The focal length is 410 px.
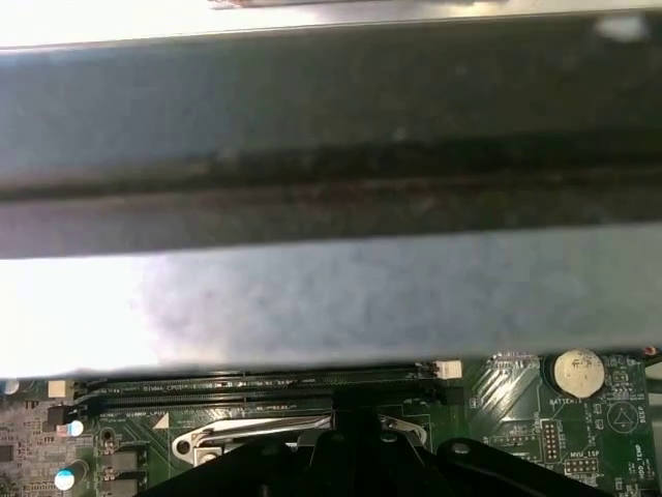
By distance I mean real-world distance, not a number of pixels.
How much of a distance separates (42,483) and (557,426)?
211mm

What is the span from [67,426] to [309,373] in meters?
0.098

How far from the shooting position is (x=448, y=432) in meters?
0.165

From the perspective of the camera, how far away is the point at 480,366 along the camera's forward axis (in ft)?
0.549

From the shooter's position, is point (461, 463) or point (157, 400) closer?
point (461, 463)

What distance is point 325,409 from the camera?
0.536 feet

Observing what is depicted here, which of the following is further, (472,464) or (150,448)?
(150,448)

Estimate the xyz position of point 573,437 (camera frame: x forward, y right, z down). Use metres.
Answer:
(0.164, 0.099, 0.074)

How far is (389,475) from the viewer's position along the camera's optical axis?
9.3 centimetres

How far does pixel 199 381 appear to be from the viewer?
0.162m

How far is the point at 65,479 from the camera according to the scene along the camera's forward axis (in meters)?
0.159

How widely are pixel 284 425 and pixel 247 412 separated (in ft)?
0.053

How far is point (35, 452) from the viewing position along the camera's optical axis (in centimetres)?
16.8

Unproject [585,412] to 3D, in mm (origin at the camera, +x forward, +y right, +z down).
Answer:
(165, 105, 65)

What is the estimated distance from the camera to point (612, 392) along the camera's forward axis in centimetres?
16.6

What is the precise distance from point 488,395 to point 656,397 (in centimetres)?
8.0

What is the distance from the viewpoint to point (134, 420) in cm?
16.8

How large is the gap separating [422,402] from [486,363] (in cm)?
3.0

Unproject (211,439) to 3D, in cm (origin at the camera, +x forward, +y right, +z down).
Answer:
(16.5, -4.7, 7.5)

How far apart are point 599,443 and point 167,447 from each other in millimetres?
175

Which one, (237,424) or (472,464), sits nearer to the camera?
(472,464)
